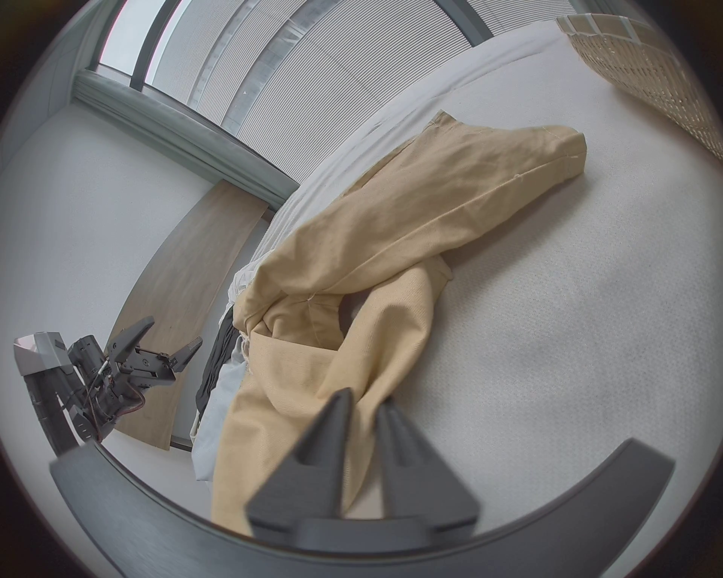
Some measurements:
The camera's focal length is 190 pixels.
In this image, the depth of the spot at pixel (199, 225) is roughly 34.2 inches.
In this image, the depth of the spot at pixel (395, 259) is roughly 3.6 inches.
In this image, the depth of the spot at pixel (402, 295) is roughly 3.3 inches.
